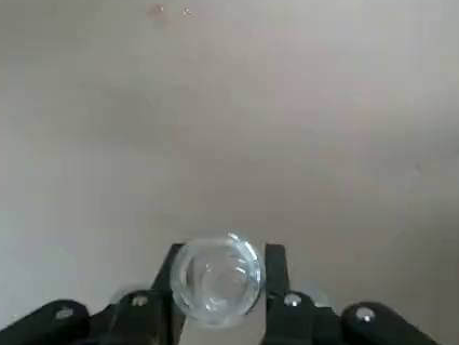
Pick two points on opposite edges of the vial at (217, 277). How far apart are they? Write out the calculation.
Physical size ≈ 2.8 cm
Edge pixels: (211, 238), (225, 326)
Size in pixels = √((225 − 211)² + (326 − 238)²) = 89 px
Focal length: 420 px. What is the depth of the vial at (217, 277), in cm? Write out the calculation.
Depth = focal length × physical size / size in pixels = 420 × 2.8 / 89 = 13.2 cm
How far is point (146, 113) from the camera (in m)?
0.311
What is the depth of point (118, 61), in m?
0.319
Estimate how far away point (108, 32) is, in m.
0.322
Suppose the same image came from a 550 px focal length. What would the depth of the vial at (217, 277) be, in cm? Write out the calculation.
Depth = focal length × physical size / size in pixels = 550 × 2.8 / 89 = 17.3 cm
